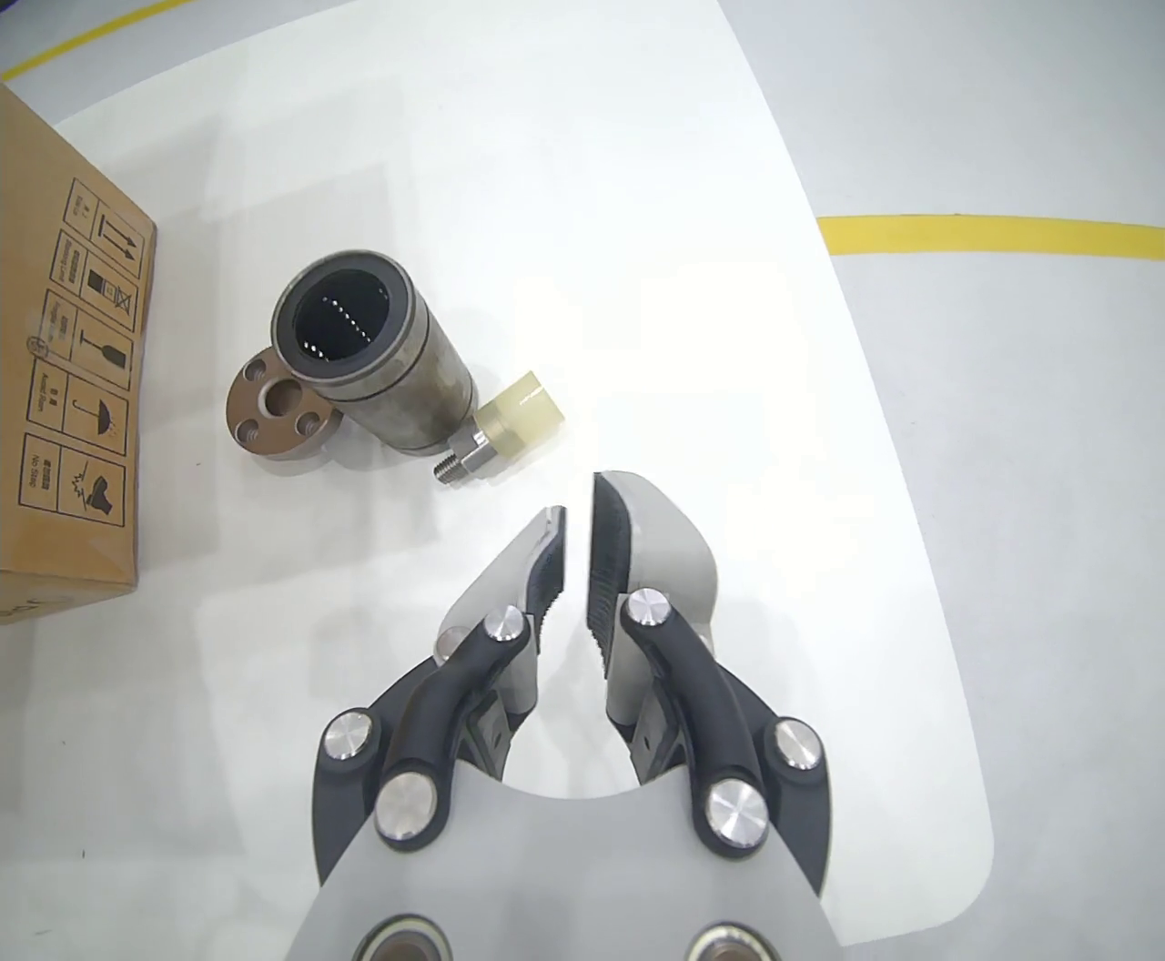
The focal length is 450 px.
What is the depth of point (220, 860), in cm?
18.2
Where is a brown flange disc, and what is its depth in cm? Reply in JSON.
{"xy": [277, 410], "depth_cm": 20.6}
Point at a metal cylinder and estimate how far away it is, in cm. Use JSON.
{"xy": [372, 353], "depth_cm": 14.4}
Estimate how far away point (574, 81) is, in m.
0.259
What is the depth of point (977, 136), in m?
0.965
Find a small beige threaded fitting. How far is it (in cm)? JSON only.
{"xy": [508, 425], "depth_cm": 18.5}
